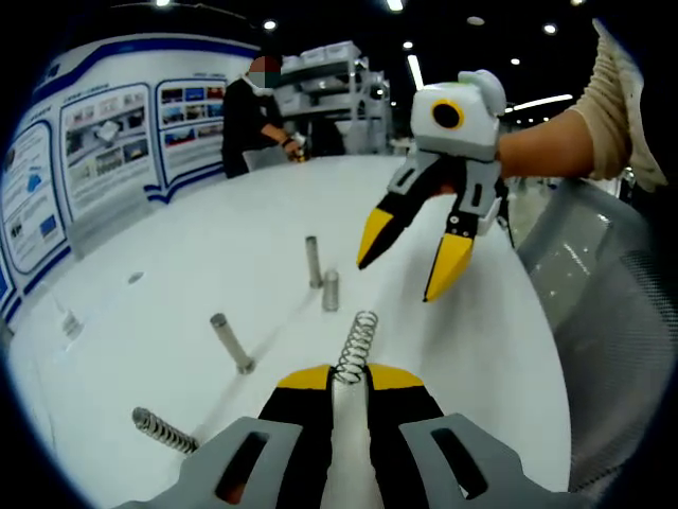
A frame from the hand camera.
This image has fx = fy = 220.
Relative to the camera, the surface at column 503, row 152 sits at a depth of 189 mm.
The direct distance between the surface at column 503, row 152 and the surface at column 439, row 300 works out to 189 mm.
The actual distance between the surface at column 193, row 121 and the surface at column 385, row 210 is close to 2462 mm.
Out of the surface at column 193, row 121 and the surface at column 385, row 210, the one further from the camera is the surface at column 193, row 121.
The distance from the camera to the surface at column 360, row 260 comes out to 169 mm.
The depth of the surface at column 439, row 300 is 217 mm.
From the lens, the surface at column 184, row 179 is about 1723 mm away.
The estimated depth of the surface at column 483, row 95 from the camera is 120 mm.
